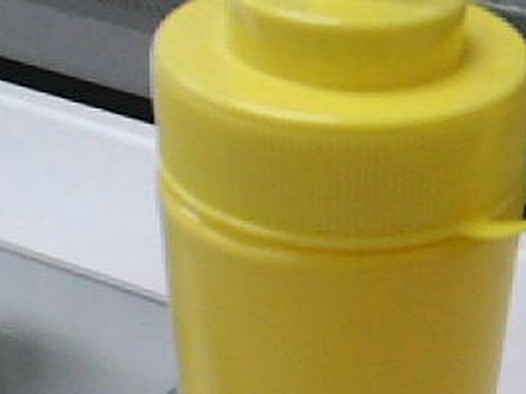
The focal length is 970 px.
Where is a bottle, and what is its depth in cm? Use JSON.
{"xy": [343, 99], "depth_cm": 13.5}
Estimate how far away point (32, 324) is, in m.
0.296
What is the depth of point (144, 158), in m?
0.467
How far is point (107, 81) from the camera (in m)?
0.507
